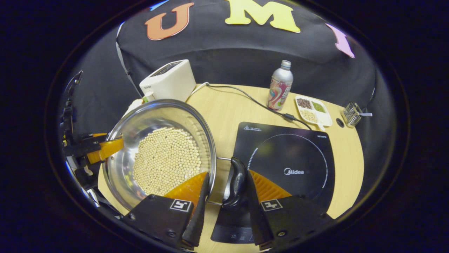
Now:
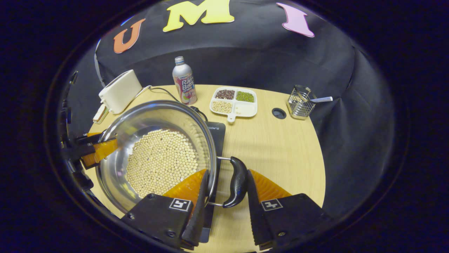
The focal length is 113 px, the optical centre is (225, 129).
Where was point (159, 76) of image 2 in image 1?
[215, 73]
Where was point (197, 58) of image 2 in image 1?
[265, 60]
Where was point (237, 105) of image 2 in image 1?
[318, 115]
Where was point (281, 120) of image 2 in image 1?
[342, 128]
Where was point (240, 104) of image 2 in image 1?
[319, 114]
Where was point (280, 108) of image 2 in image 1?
[339, 118]
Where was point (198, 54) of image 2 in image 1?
[267, 56]
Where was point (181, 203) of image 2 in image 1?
on the gripper
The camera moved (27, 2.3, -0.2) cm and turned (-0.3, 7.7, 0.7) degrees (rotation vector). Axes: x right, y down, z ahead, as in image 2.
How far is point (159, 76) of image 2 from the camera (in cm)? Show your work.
Same point in image 1: (215, 73)
Lens distortion: too large to triangulate
Depth by eye ≈ 52.2 cm
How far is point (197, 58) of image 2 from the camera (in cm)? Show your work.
Same point in image 1: (265, 60)
Lens distortion: too large to triangulate
Depth by eye ≈ 43.7 cm
